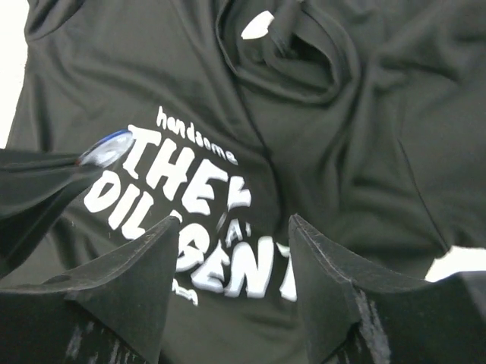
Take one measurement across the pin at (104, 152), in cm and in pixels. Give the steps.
Physical size ~ 3.3 cm
Edges: (88, 164), (131, 133)
Size in the image = sqrt((131 - 88)**2 + (164 - 133)**2) = 53 px
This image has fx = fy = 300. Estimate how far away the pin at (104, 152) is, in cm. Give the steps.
Depth = focal length * physical size / size in the image = 300 * 3.3 / 53 = 18.7 cm
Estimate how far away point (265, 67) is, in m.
0.221
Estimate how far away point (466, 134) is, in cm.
18.1
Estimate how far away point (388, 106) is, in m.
0.188
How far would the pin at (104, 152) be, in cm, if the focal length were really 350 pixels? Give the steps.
Depth = focal length * physical size / size in the image = 350 * 3.3 / 53 = 21.8 cm
